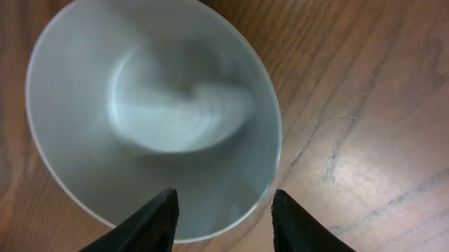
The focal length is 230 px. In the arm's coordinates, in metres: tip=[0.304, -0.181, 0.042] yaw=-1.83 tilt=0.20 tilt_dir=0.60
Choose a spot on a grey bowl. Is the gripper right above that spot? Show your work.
Grey bowl: at (141, 105)
Going straight down, the gripper lands at: (233, 164)
Offset right in the picture ≈ -0.061 m
Offset up in the picture ≈ 0.030 m
Picture right, in the arm's axes = (cos(yaw), sin(yaw)) = (cos(-1.83), sin(-1.83)) = (-0.256, -0.967)
Picture up, in the arm's axes = (-sin(yaw), cos(yaw)) = (0.967, -0.256)
Move = offset right × picture right + offset up × picture up = -0.061 × (-0.256, -0.967) + 0.030 × (0.967, -0.256) = (0.045, 0.051) m
New position = tip + move = (0.304, -0.181) + (0.045, 0.051) = (0.349, -0.130) m
Length of the move = √(0.045² + 0.051²) = 0.068 m
Lined up (within 0.02 m)? 0.068 ≥ 0.02, so no
